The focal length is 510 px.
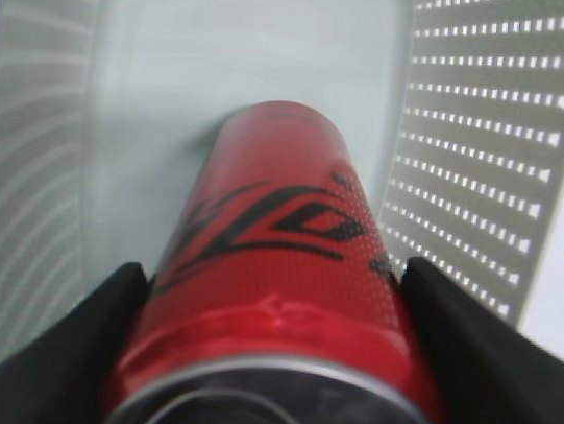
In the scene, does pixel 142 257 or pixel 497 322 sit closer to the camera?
pixel 497 322

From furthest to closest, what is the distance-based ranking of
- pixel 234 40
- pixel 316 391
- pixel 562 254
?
pixel 562 254, pixel 234 40, pixel 316 391

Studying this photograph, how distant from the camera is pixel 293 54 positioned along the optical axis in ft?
0.637

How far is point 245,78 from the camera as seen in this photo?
19.5 centimetres

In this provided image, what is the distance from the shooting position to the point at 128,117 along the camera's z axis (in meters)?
0.195

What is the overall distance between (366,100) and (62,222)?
0.128 metres

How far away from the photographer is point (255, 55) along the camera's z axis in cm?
19.2

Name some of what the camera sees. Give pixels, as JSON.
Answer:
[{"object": "cola", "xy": [279, 268]}, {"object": "basket wall", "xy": [488, 143]}]

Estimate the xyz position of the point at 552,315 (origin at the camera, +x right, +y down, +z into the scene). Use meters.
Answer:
(0.142, 0.055, 0.273)

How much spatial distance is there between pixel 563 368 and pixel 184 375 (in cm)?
5.6

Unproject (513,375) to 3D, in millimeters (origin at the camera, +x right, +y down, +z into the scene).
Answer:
(34, 24, 76)

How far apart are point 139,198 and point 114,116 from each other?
3.4cm

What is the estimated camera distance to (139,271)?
0.372 feet

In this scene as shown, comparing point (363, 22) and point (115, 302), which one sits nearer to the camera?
point (115, 302)

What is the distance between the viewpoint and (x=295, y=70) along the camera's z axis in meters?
0.196

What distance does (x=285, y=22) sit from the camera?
189mm

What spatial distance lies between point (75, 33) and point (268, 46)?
6.8 centimetres

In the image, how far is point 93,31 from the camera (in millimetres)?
182
